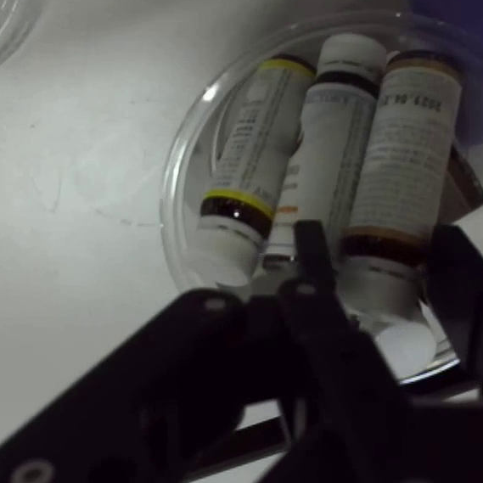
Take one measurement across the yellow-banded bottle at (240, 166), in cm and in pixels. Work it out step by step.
Actual size ~ 2.2 cm
Endpoints: (218, 160), (281, 179)
Size in pixels = sqrt((281 - 218)**2 + (179 - 160)**2) = 66 px
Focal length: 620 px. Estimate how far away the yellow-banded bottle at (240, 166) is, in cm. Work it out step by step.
Depth = focal length * actual size / size in pixels = 620 * 2.2 / 66 = 20.7 cm
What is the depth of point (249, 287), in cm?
19.0
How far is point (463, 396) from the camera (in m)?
0.297
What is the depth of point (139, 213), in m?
0.262
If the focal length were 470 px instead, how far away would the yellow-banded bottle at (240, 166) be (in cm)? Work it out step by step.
Depth = focal length * actual size / size in pixels = 470 * 2.2 / 66 = 15.7 cm
